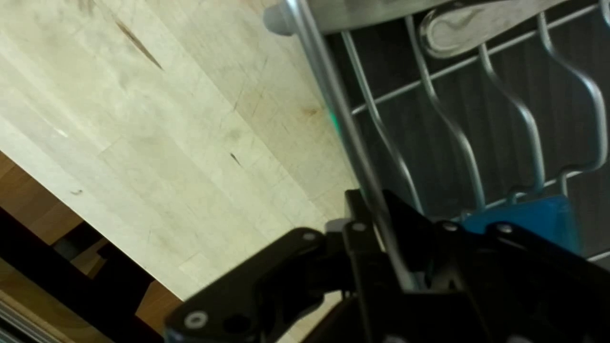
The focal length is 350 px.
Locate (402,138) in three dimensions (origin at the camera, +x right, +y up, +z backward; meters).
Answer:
(0.064, 0.023, -0.237)

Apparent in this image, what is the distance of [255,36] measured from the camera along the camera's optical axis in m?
0.209

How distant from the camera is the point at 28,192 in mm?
1229

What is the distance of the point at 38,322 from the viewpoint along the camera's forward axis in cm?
38.4

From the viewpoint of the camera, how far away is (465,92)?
22.5cm

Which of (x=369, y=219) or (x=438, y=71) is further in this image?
(x=438, y=71)

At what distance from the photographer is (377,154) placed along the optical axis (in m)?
0.241

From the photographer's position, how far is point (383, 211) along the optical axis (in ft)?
0.471

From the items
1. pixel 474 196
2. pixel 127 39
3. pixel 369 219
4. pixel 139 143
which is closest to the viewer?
pixel 369 219

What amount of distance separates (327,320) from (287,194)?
0.556 ft

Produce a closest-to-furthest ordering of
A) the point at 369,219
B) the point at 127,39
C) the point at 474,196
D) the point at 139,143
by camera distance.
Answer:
the point at 369,219 < the point at 127,39 < the point at 139,143 < the point at 474,196

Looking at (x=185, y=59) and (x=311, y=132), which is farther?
(x=311, y=132)

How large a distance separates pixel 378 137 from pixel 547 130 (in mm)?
116

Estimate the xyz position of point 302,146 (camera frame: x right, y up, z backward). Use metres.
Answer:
(-0.004, 0.018, -0.240)

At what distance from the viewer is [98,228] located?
25.1 centimetres

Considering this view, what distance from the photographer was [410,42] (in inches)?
8.26

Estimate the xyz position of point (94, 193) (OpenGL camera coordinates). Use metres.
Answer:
(-0.146, -0.014, -0.240)

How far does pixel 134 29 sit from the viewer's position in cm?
20.2

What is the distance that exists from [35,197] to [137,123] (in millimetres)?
1332

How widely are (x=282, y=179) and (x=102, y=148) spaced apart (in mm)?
119

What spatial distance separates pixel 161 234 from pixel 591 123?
31.1cm

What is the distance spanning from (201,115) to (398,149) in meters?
0.133

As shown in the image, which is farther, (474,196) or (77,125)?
(474,196)
